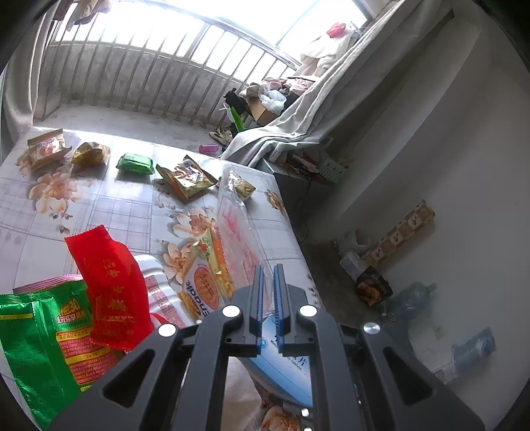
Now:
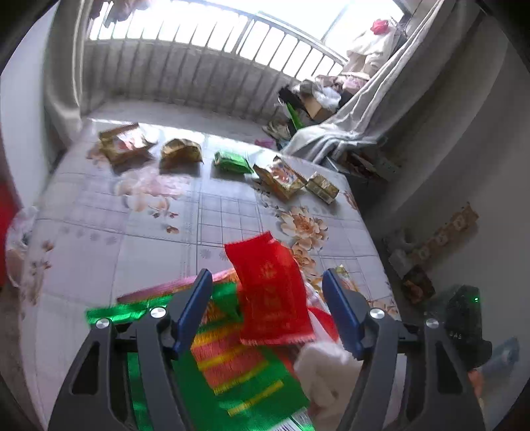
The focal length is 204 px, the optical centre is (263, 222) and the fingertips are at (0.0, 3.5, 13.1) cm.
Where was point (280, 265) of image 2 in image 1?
[122, 264]
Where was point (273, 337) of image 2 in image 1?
[119, 341]
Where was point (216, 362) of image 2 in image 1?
[81, 358]
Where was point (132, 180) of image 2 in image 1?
[44, 184]
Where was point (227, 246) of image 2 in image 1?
[70, 239]
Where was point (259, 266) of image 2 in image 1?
[101, 264]
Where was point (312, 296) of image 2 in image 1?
[165, 301]
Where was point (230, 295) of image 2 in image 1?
[83, 294]
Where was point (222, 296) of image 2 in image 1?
[79, 294]
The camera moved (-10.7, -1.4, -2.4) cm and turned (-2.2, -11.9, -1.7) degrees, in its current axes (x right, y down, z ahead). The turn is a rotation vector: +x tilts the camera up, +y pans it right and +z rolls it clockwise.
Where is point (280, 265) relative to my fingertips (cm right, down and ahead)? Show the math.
In image 1: (122, 264)
Lens distortion: too large to triangulate
Estimated depth ≈ 18.8 cm
Right of the camera = (x - centre x) · depth / focal length = (280 - 263) · 18.8 / 204 = 1.6 cm
Down from the camera = (y - centre y) · depth / focal length = (265 - 222) · 18.8 / 204 = 4.0 cm
From the fingertips = (right, down, depth) - fingertips = (1.6, 4.0, 18.8) - (0.0, 3.5, 13.1) = (1.6, 0.5, 5.7) cm
Between the fingers? no
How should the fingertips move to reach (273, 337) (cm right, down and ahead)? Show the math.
In image 1: (119, 341)
Lens distortion: too large to triangulate
Estimated depth ≈ 16.6 cm
Right of the camera ≈ 0.9 cm
Down from the camera ≈ 10.4 cm
From the fingertips = (right, down, depth) - fingertips = (0.9, 10.4, 16.6) - (0.0, 3.5, 13.1) = (0.9, 6.9, 3.5) cm
Between the fingers? no
